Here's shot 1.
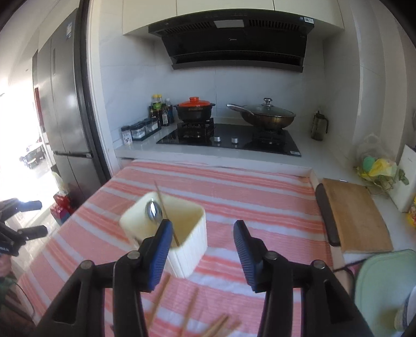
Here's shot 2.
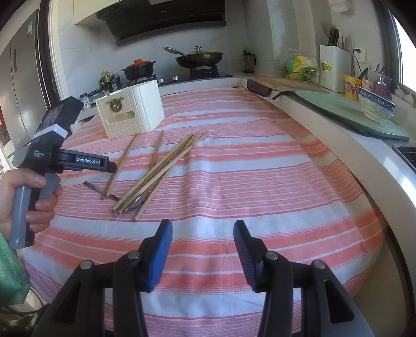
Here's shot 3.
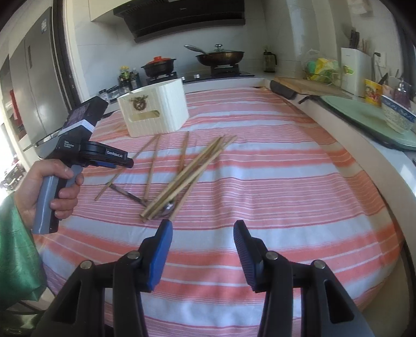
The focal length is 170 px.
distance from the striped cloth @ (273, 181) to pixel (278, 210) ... 2.1 inches
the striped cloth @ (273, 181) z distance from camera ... 8.7 inches
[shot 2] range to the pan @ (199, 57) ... 33.1 inches
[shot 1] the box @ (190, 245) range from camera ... 11.0 inches
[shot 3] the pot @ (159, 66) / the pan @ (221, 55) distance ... 16.1 inches
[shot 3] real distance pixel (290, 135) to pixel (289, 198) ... 7.1 inches
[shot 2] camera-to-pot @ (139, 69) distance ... 35.1 inches
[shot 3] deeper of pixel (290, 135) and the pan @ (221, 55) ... The pan @ (221, 55)
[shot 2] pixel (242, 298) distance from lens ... 4.1 inches
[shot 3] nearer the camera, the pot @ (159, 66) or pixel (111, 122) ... Pixel (111, 122)
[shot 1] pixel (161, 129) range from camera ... 44.0 inches
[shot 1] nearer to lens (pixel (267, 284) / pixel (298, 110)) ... Pixel (267, 284)
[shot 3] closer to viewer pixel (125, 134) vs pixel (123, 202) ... Pixel (123, 202)
